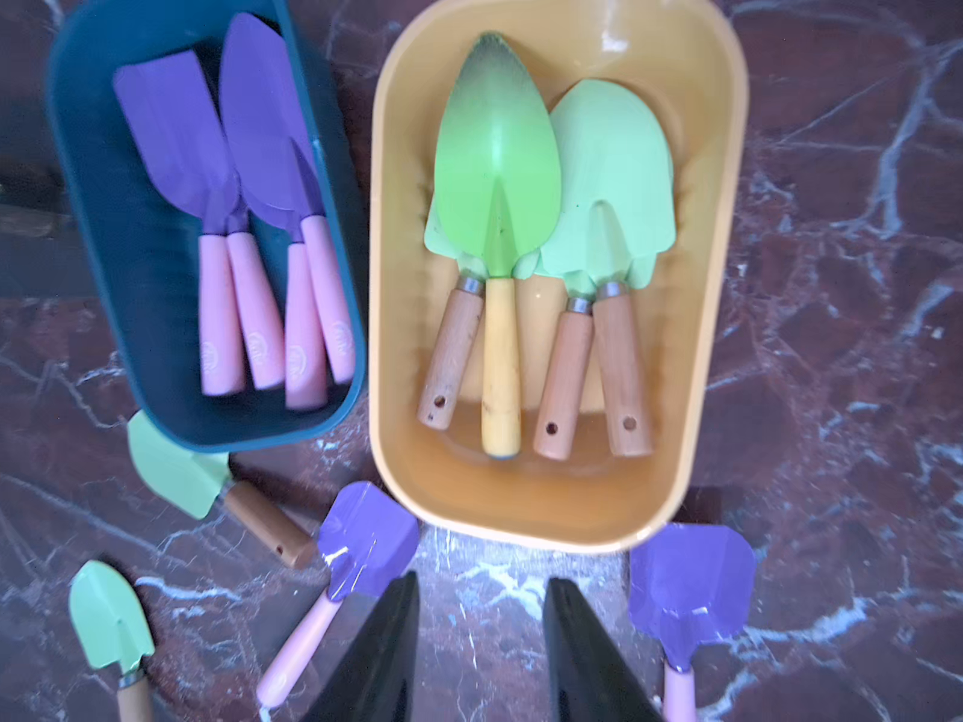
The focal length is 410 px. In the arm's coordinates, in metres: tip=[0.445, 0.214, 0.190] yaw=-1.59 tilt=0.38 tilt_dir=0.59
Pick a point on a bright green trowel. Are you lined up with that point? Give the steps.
Bright green trowel: at (498, 174)
Going straight down, the gripper lands at: (538, 417)
Error right in the picture ≈ -0.026 m
Error up in the picture ≈ 0.127 m
Picture right, in the arm's axes = (cos(yaw), sin(yaw)) = (cos(-1.59), sin(-1.59)) = (-0.019, -1.000)
Picture up, in the arm's axes = (-sin(yaw), cos(yaw)) = (1.000, -0.019)
Move = error right * picture right + error up * picture up = -0.026 * (-0.019, -1.000) + 0.127 * (1.000, -0.019) = (0.127, 0.024) m
Goal = tip + move = (0.445, 0.214) + (0.127, 0.024) = (0.572, 0.238) m
Distance to move = sqrt(0.127^2 + 0.024^2) = 0.129 m
Lined up (within 0.02 m)? 0.129 >= 0.02, so no
